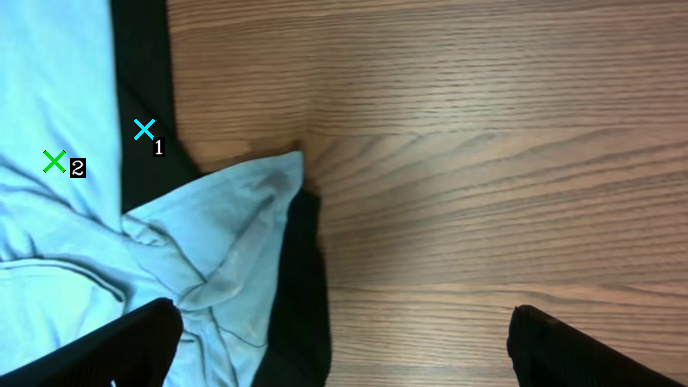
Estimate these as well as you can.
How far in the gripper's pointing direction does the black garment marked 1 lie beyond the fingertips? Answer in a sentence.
The black garment marked 1 is 189 mm ahead.
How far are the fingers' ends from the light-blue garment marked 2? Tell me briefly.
Around 297 mm, I'd say.
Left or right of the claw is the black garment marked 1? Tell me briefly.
Hmm, left.
